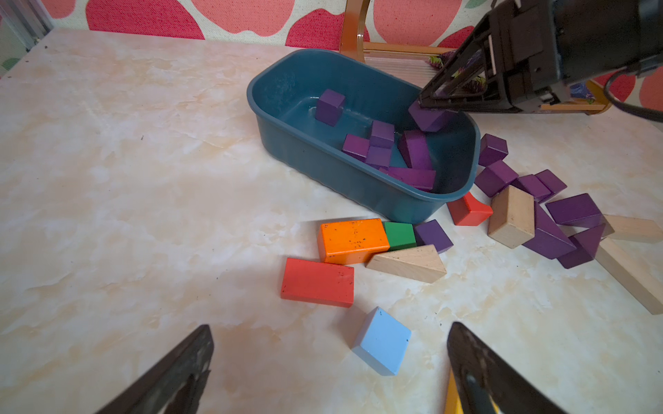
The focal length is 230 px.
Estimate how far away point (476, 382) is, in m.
0.079
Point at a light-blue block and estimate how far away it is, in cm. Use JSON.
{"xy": [382, 340], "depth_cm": 16.4}
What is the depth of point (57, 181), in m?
0.223
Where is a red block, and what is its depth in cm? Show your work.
Location: (318, 281)
Edge pixels: (283, 277), (353, 287)
Apparent size = √((353 − 283)² + (287 − 277)²) = 71 px
True size ≈ 5.9 cm
Distance from the camera = focal length × true size ÷ apparent size = 230 × 5.9 ÷ 71 = 19.1 cm
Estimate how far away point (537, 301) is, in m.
0.227
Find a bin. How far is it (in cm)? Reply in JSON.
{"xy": [322, 161], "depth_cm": 23.0}
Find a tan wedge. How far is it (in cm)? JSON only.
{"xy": [406, 263], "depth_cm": 19.9}
